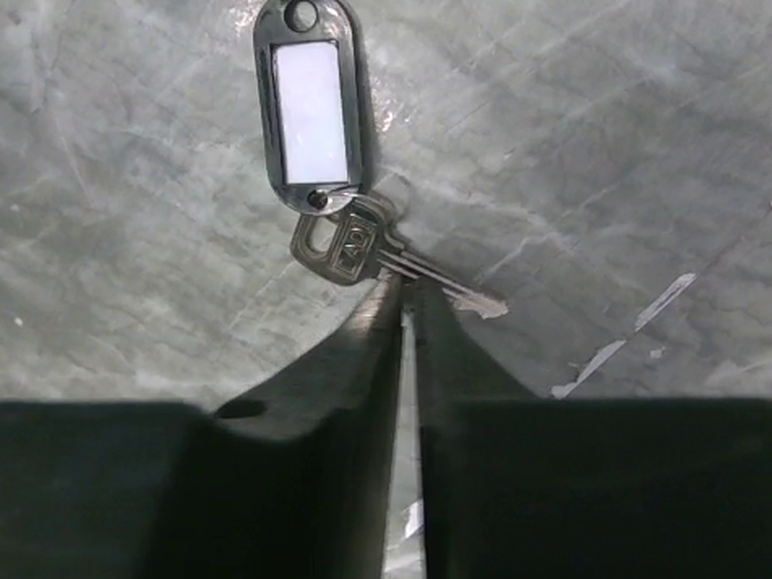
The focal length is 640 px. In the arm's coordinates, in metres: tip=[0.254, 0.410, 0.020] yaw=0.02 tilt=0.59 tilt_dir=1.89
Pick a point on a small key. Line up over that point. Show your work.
Small key: pixel (364, 247)
Spot straight below the gripper: (410, 283)
Offset right in the image ~ -0.010 m
Offset up in the image ~ 0.009 m
Image right, in the arm's axes = (cos(yaw), sin(yaw)) = (cos(0.02), sin(0.02)) = (1.000, 0.020)
Image up, in the arm's axes = (-sin(yaw), cos(yaw)) = (-0.020, 1.000)
Move = offset right * image right + offset up * image up = -0.010 * (1.000, 0.020) + 0.009 * (-0.020, 1.000) = (-0.010, 0.009) m
New position = tip + move = (0.254, 0.410) + (-0.010, 0.009) = (0.244, 0.419) m
Distance to move = sqrt((-0.010)**2 + 0.009**2) = 0.013 m
Lined up already (within 0.02 m)? 0.013 < 0.02, so yes
